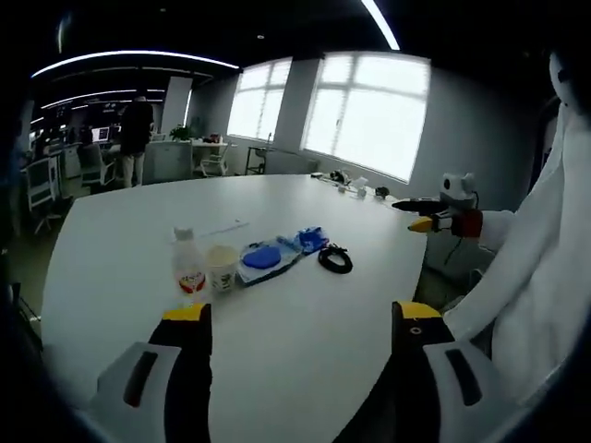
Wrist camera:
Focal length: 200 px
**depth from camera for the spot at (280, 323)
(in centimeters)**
32.7 centimeters

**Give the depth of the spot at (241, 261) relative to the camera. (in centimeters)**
46.8 centimeters

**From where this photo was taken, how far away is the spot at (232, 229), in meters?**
0.607 meters

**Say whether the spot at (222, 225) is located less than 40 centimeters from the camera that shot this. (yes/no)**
no

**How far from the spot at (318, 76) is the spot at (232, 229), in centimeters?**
307.9 centimeters

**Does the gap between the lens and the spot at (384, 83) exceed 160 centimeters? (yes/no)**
yes

